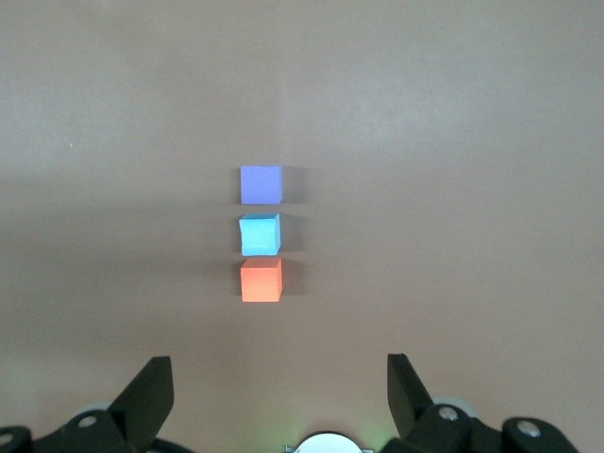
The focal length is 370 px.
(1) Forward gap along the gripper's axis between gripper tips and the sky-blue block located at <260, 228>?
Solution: Around 16.9 in to go.
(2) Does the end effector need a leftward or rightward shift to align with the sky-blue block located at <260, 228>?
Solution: Looks like left.
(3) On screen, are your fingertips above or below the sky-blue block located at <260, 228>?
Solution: In the image, the fingertips are below the sky-blue block located at <260, 228>.
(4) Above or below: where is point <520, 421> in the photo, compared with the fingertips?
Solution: Point <520, 421> appears below the fingertips in the photo.
